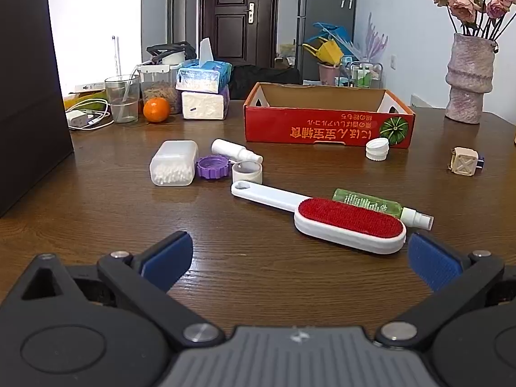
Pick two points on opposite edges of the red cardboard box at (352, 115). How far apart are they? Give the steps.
Physical span ≈ 32.3 cm
Edges: (244, 111), (414, 118)
Apparent span = √((414 − 244)² + (118 − 111)²) = 170 px
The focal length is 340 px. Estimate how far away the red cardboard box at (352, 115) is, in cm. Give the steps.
Depth = focal length × physical span ÷ apparent span = 340 × 32.3 ÷ 170 = 64.6 cm
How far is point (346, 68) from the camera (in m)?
2.54
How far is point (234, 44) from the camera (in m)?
4.79
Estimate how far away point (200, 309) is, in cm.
27.2
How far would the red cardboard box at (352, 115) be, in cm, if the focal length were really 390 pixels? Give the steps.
Depth = focal length × physical span ÷ apparent span = 390 × 32.3 ÷ 170 = 74.1 cm
